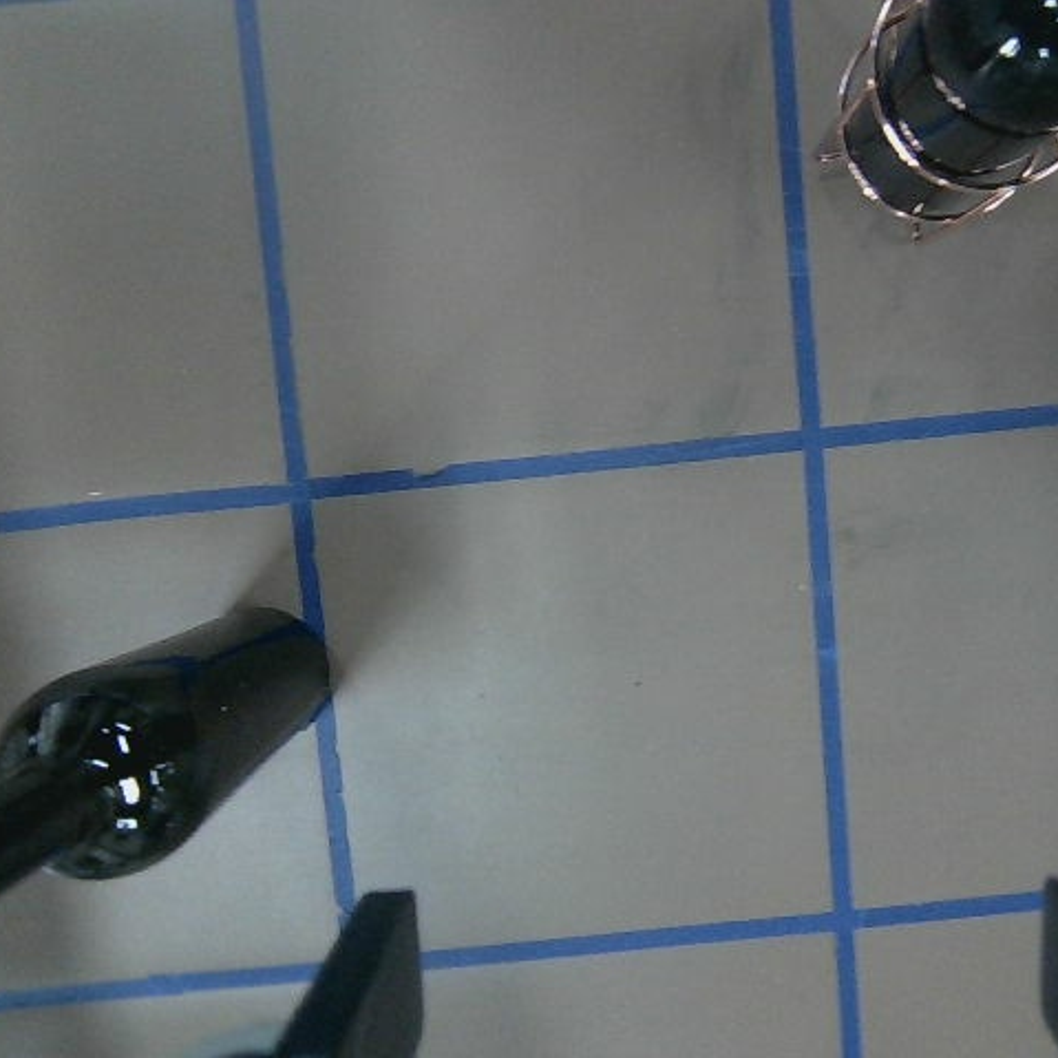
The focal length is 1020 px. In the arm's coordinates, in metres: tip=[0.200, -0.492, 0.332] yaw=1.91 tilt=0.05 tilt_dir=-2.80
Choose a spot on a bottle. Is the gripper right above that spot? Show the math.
Bottle: at (115, 760)
Where the gripper would land: (675, 621)
Error right in the picture ~ -0.185 m
Error up in the picture ~ -0.020 m
Picture right, in the arm's axes = (cos(yaw), sin(yaw)) = (cos(1.91), sin(1.91)) = (-0.333, 0.943)
Picture up, in the arm's axes = (-sin(yaw), cos(yaw)) = (-0.943, -0.333)
Move = error right * picture right + error up * picture up = -0.185 * (-0.333, 0.943) + (-0.020) * (-0.943, -0.333) = (0.080, -0.168) m
New position = tip + move = (0.200, -0.492) + (0.080, -0.168) = (0.280, -0.660) m
Length of the move = sqrt(0.080**2 + (-0.168)**2) = 0.186 m
Lined up (within 0.02 m)? 0.186 >= 0.02, so no
